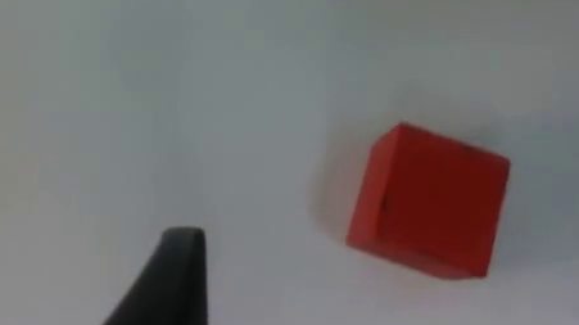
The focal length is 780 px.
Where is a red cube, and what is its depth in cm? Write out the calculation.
Location: (430, 199)
Edge pixels: (361, 183), (499, 222)
Span in pixels = sqrt((499 - 361)^2 + (222 - 183)^2) = 143 px
Physical span: about 6.3 cm
Distance from the camera = focal length * physical span / span in pixels = 780 * 6.3 / 143 = 34.4 cm
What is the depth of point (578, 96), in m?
0.387
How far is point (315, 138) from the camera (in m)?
0.373
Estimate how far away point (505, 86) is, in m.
0.386
